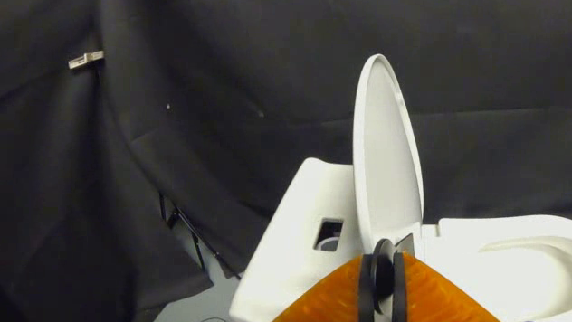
Give me the range from the camera to the spot at pixel 500,215. [centimetres] A rough figure will do. Just the number.
81
The spot at pixel 310,305 is how far from the spot at pixel 500,215 (centimetres)? A rough figure will do. Just the number.
102
Compute the norm of the vector from the spot at pixel 185,240 to the spot at pixel 496,42. [centimetres] A rough figure will do. Just the number.
158
In this image, which is closer: the spot at pixel 310,305 or the spot at pixel 547,51?
spot at pixel 310,305
So how far away from us is the spot at pixel 236,193 in this picture (centimetres)? A rough figure will do. Just the number.
99
does the spot at pixel 185,240 sit further than 100 centimeters away from the lens
True or false?
true
depth of the spot at pixel 496,42
[centimetres] A rough figure will do. Just the number.
51
The spot at pixel 547,51 is how far from the spot at pixel 236,193 (centimetres)? A rough figure will do. Just the number.
104
